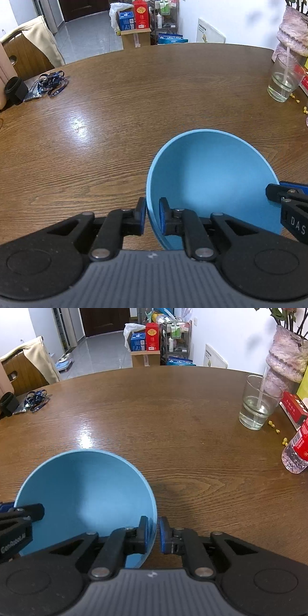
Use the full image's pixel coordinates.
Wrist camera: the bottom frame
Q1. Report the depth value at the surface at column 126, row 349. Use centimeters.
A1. I'd estimate 260.4 centimeters.

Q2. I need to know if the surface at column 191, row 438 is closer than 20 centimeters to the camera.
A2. No

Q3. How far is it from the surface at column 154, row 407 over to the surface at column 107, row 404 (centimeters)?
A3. About 11.7 centimeters, straight-line.

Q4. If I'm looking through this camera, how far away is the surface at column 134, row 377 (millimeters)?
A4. Somewhere near 491 millimeters.

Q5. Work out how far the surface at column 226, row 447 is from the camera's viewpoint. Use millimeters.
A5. 329 millimeters from the camera.

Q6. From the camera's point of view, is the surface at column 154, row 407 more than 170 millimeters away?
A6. Yes

